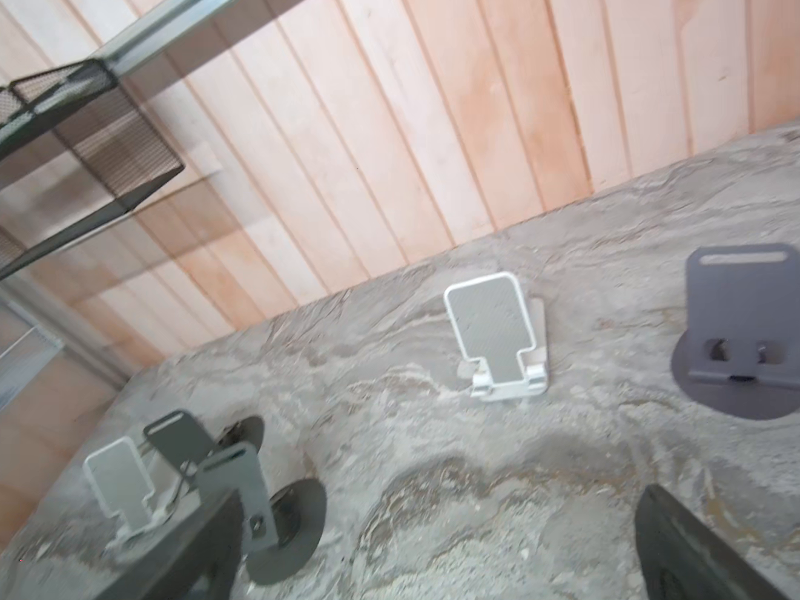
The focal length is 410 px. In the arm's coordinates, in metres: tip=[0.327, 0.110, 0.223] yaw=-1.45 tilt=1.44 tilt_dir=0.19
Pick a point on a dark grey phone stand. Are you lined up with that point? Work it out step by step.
Dark grey phone stand: at (742, 361)
Going straight down, the gripper lands: below the image
Offset right in the image: about 0.134 m
Offset up in the image: about 0.130 m
Image right, in the arm's axes = (cos(yaw), sin(yaw)) = (cos(-1.45), sin(-1.45)) = (0.121, -0.993)
Image up, in the arm's axes = (-sin(yaw), cos(yaw)) = (0.993, 0.121)
Move = offset right * image right + offset up * image up = 0.134 * (0.121, -0.993) + 0.130 * (0.993, 0.121) = (0.145, -0.117) m
New position = tip + move = (0.327, 0.110) + (0.145, -0.117) = (0.472, -0.007) m
Length of the move = sqrt(0.145^2 + (-0.117)^2) = 0.186 m
Lined up (within 0.02 m)? 0.186 >= 0.02, so no
